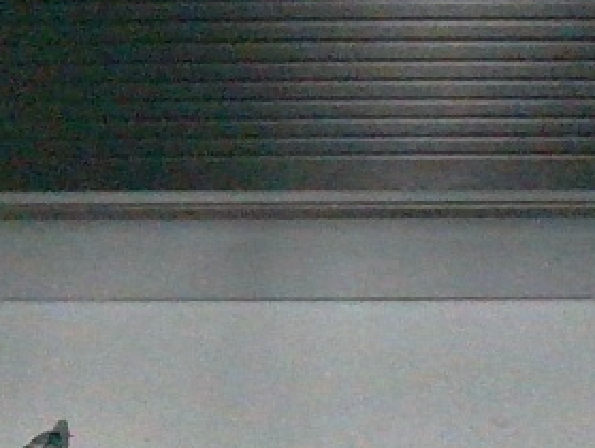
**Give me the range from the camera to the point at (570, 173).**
0.970 m, roughly.

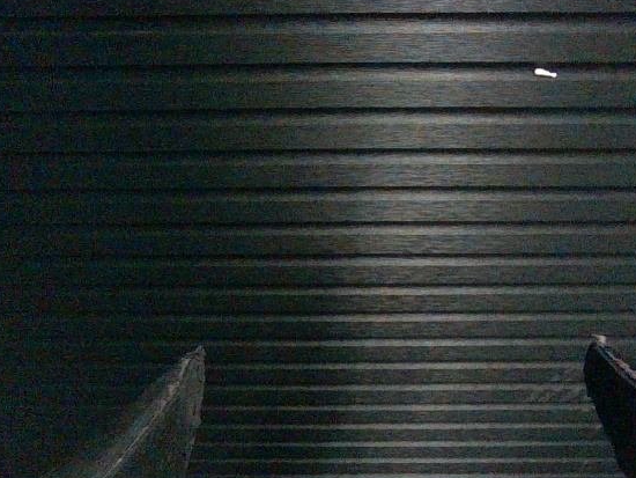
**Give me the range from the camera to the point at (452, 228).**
0.285 m, roughly.

